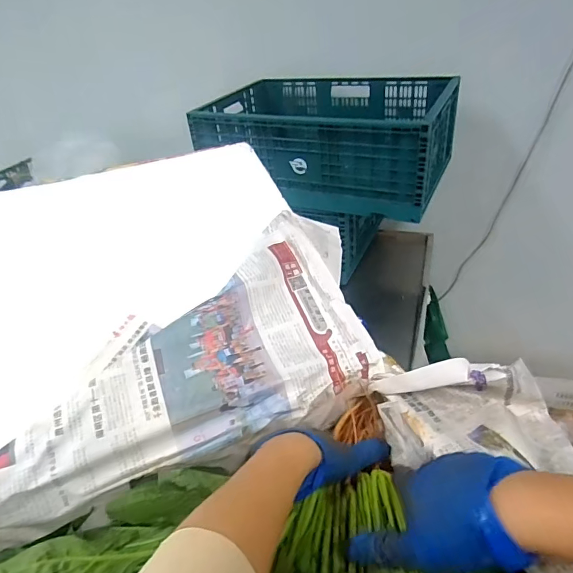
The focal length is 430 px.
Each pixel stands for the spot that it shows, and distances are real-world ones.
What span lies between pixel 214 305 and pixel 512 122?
1.29 m

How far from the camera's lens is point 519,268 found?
1.79 meters

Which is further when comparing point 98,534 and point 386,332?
point 386,332

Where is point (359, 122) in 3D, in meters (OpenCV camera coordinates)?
(0.151, -0.342, 0.899)

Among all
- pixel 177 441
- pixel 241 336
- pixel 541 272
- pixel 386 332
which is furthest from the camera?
pixel 541 272

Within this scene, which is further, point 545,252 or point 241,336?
point 545,252

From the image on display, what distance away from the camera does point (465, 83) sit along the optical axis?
4.704 feet

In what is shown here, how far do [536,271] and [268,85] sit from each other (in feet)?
4.14

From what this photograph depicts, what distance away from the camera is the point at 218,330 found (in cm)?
48.7

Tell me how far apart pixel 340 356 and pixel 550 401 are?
136.4 centimetres

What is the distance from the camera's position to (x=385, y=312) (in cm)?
109.1

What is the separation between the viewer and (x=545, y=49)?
1195 millimetres

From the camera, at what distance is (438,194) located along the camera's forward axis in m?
1.64

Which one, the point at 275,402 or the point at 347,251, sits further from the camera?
the point at 347,251

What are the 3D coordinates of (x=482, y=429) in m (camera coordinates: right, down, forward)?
(0.175, 0.128, 0.386)

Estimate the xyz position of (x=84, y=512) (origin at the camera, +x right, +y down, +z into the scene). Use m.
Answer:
(-0.189, 0.211, 0.403)

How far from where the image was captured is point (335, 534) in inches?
13.74

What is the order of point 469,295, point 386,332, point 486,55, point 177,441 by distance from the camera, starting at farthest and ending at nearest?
point 469,295 > point 486,55 > point 386,332 > point 177,441

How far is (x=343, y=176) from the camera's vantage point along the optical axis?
1004 millimetres

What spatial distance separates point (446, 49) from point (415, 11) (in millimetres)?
193

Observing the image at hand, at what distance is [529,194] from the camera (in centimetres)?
171.7

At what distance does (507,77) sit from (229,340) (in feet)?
4.33

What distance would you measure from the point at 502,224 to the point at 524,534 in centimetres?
176.9
